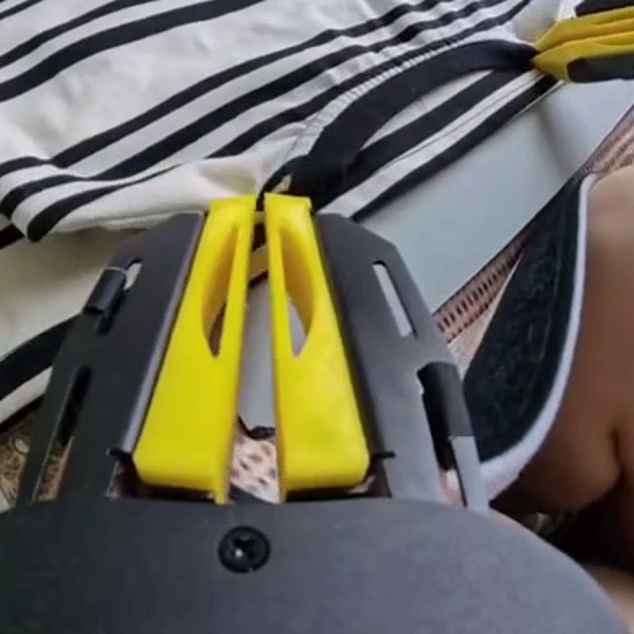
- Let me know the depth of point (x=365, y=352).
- 84 millimetres
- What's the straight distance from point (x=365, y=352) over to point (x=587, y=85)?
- 426 millimetres
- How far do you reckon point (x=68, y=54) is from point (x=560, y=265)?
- 301 millimetres
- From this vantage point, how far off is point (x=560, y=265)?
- 219 millimetres
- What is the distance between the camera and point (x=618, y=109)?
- 361 millimetres
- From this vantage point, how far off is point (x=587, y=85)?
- 355 millimetres
